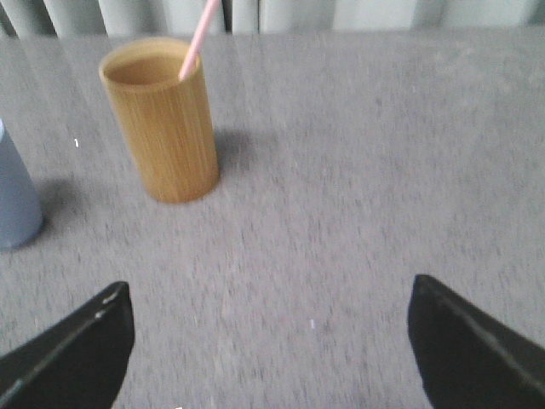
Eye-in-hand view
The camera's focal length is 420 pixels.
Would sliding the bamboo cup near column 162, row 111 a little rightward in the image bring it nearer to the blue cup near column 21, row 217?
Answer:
no
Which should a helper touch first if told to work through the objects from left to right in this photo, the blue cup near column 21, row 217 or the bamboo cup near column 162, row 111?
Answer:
the blue cup
